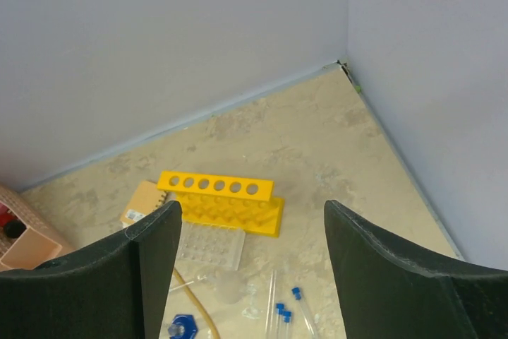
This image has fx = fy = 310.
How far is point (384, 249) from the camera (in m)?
0.085
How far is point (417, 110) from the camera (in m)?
0.500
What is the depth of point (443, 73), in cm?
40.0
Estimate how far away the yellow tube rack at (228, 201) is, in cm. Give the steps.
True size ≈ 20.7 cm
Edge pixels: (176, 194), (282, 210)
Apparent size = √((282 - 176)² + (210 - 194)²) = 107 px
Distance from the camera = focal length · true size / apparent size = 310 · 20.7 / 107 = 60.0 cm
